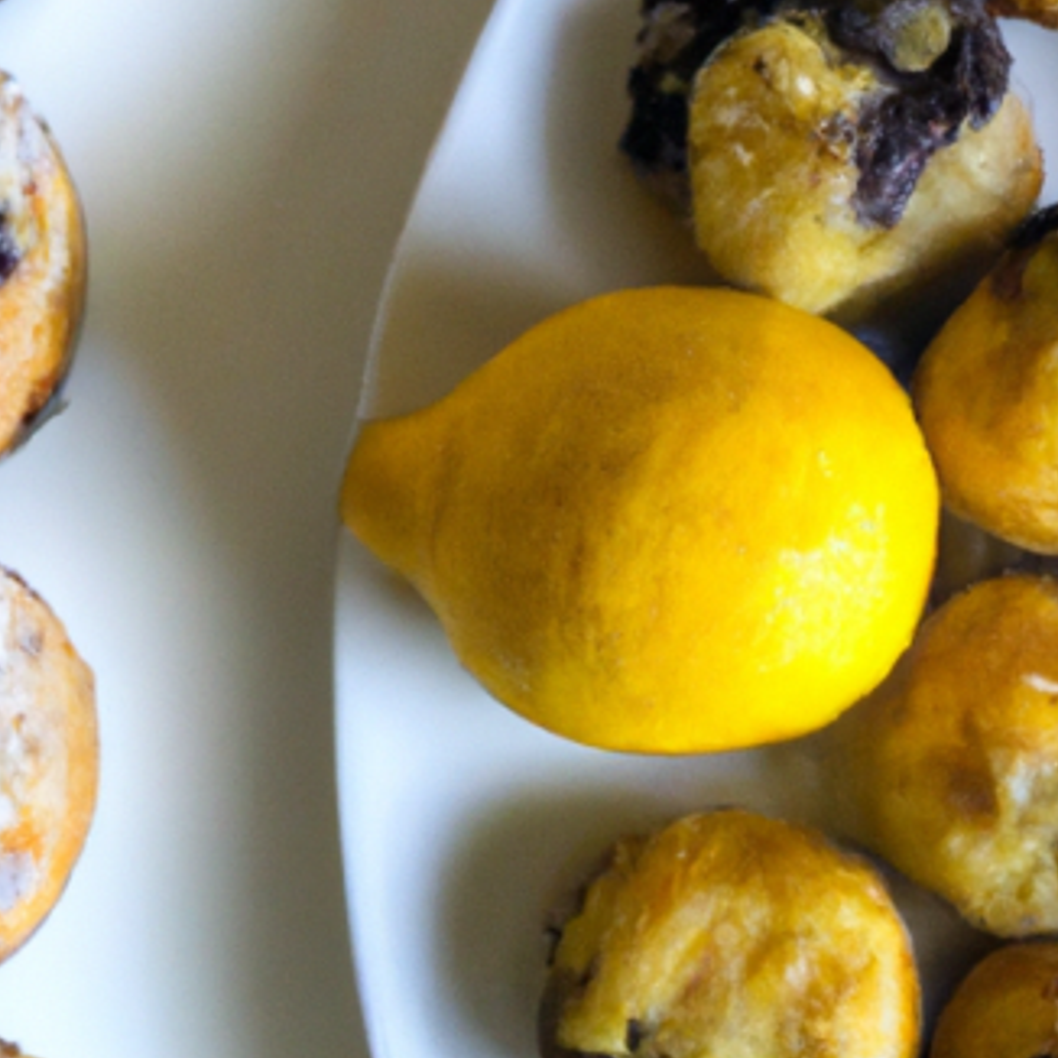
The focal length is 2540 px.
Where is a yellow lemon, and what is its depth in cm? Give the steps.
Pixel: (663, 517)
Opposite edges: (345, 504), (929, 537)
Apparent span = √((929 − 345)² + (537 − 504)²) = 585 px
True span ≈ 7.4 cm
Distance from the camera = focal length × true span ÷ apparent span = 2540 × 7.4 ÷ 585 = 32.1 cm
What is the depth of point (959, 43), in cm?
33.9
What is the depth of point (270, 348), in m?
0.38
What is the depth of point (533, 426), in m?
0.33
